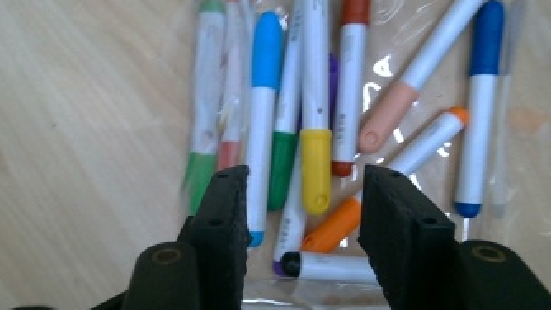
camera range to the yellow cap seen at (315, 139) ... 0.200 metres
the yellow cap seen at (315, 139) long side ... 0.047 metres
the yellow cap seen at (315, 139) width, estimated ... 0.015 metres
